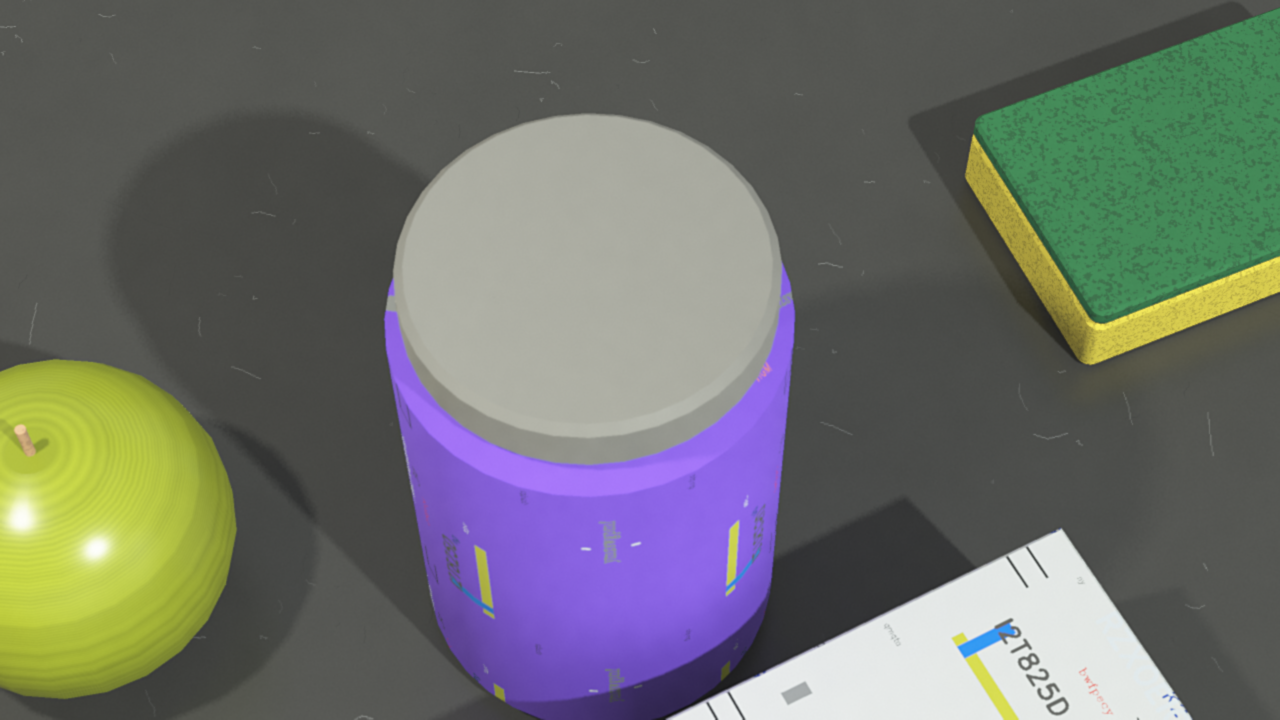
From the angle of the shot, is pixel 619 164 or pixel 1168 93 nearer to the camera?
pixel 619 164

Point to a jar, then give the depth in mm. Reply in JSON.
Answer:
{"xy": [593, 411], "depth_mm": 473}

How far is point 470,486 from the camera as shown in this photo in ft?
1.636

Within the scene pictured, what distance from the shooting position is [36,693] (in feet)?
1.869

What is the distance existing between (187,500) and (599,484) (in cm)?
12.3

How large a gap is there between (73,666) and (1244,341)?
319 millimetres

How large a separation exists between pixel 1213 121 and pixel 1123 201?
1.50 inches

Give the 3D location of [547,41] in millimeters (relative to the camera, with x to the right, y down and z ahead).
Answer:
(-27, -94, 707)

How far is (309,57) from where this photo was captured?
27.73 inches

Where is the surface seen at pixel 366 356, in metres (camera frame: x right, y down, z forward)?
(-0.074, -0.001, 0.651)

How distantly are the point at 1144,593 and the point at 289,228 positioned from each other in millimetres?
253

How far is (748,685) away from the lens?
21.36 inches

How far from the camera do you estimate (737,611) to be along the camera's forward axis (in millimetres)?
568

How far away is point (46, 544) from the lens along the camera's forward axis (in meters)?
0.543

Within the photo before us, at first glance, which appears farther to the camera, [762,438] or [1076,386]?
[1076,386]

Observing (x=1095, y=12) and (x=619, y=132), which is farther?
(x=1095, y=12)

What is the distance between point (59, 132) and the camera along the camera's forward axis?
0.690m

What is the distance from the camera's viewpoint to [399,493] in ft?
2.062
